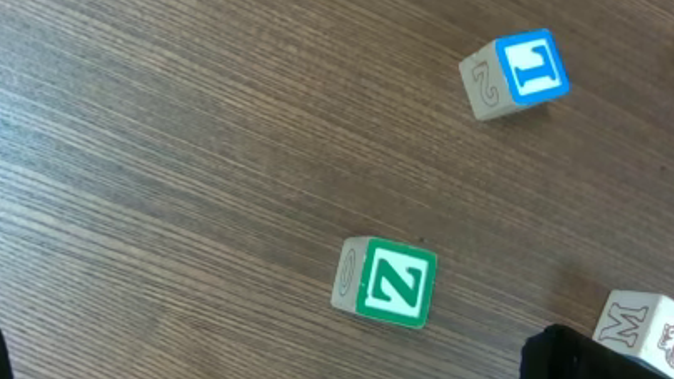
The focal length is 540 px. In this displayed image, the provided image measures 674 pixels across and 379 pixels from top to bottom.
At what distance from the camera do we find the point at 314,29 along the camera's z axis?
0.832 ft

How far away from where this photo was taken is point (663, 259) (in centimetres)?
29.2

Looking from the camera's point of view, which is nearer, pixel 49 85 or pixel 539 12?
pixel 49 85

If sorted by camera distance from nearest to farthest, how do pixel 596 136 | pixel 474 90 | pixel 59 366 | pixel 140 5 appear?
pixel 59 366 < pixel 140 5 < pixel 474 90 < pixel 596 136

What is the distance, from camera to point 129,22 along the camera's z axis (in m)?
0.228

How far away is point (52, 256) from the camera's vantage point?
207 mm

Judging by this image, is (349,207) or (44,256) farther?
(349,207)

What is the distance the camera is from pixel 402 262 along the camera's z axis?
21.6 centimetres

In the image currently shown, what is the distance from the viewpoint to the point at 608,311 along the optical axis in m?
0.271

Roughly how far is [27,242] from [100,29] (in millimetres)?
96

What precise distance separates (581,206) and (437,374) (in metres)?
0.111

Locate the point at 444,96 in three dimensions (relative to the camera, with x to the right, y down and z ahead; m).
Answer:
(0.051, -0.046, 0.269)

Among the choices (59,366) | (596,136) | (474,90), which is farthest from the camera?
(596,136)

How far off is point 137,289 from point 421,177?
0.136 metres

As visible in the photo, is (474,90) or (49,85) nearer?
(49,85)

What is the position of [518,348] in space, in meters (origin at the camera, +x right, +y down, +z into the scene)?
(0.082, 0.072, 0.262)

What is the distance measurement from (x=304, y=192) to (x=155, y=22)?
10.1 cm

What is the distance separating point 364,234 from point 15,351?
150 mm

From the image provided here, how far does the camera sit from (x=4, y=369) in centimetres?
9.0

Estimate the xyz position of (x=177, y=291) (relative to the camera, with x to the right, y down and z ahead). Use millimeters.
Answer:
(-66, 42, 220)

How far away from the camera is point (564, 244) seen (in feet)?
0.909

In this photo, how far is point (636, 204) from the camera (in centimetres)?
29.3

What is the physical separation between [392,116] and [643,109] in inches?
5.59
